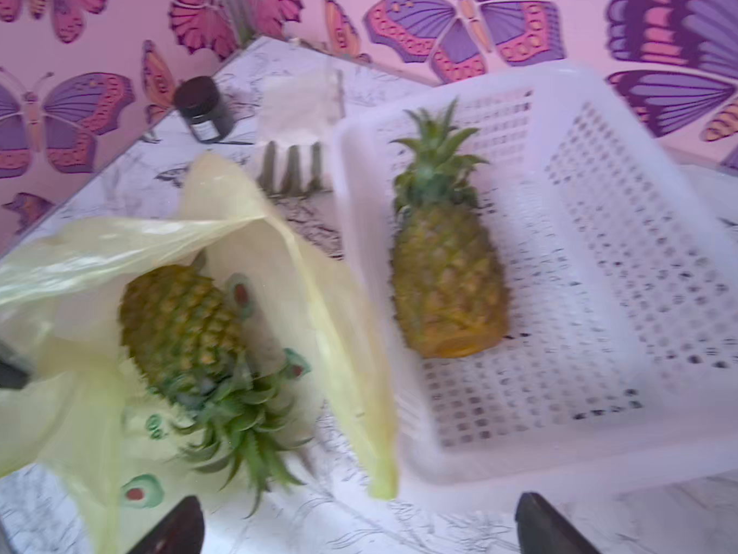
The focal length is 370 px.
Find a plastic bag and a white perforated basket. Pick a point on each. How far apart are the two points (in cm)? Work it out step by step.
Plastic bag: at (83, 422), depth ≈ 26.0 cm
White perforated basket: at (655, 374), depth ≈ 31.2 cm
Difference in the image plane ≈ 45.0 cm
Depth difference = 31.2 - 26.0 = 5.2 cm
Distance = √(difference in the image plane² + depth difference²) = √(45.0² + 5.2²) = 45.3 cm
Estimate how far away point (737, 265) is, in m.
0.246
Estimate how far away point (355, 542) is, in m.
0.301
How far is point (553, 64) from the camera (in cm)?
36.0
